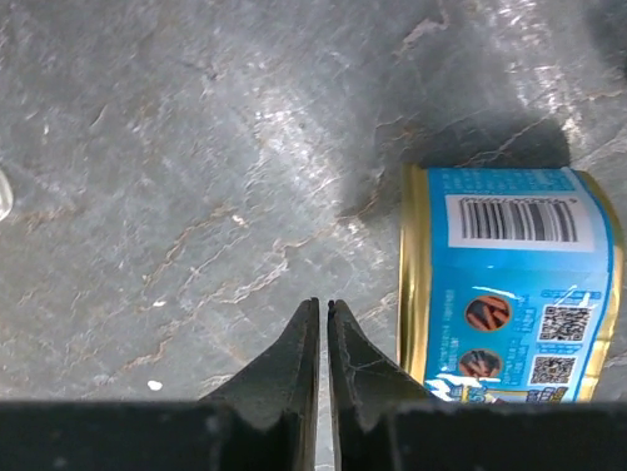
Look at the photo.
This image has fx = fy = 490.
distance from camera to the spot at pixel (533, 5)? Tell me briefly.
5.0 inches or so.
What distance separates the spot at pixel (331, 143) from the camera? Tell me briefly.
The depth is 6.1 inches.
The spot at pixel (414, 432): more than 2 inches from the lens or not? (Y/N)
N
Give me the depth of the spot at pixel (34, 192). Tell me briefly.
The camera is 7.5 inches from the spot at pixel (34, 192).
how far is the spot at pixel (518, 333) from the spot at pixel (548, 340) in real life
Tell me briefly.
They're about 0.3 inches apart.
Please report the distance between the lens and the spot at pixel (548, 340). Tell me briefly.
Maybe 4.5 inches.
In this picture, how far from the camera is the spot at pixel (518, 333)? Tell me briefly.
Roughly 4.5 inches from the viewpoint.
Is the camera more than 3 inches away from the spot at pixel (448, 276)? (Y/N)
Y
